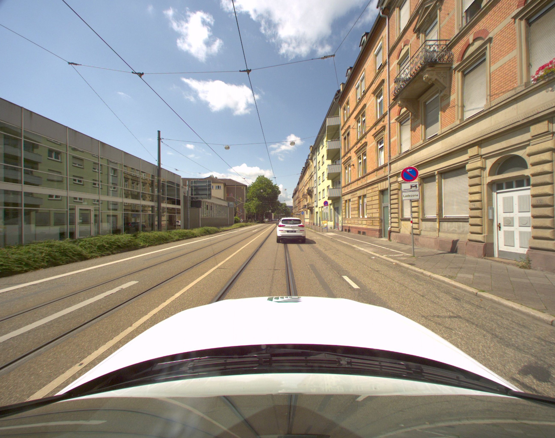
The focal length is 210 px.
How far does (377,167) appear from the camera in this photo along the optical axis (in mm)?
15032

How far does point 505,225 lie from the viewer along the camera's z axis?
6775 millimetres

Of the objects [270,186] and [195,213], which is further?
[270,186]

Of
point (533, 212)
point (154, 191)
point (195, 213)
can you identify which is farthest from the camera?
point (195, 213)

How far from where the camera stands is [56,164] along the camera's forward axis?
18.1 m

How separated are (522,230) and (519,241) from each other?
356mm

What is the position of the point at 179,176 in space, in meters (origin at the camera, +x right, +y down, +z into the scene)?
(-13.12, -5.28, 26.77)

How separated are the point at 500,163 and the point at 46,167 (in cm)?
3139

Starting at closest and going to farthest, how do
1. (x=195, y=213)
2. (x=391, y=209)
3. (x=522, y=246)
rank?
(x=522, y=246)
(x=391, y=209)
(x=195, y=213)

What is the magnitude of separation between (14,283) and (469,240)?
1365 centimetres

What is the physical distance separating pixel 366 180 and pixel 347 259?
11.0 m

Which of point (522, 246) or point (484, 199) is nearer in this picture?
point (522, 246)

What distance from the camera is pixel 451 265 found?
624cm

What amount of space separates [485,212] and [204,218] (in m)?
34.6

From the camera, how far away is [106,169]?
2010 cm

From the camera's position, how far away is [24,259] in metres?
6.44

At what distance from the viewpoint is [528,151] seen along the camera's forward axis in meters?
5.70

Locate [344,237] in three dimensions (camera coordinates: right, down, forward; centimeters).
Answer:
(496, 152, 1633)

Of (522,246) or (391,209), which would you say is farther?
(391,209)

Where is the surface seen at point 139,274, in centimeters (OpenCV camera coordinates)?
(-394, 155, 578)

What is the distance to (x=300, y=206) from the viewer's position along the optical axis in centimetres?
7414

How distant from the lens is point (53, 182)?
71.1 feet

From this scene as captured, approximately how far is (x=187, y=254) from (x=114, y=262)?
8.00 ft
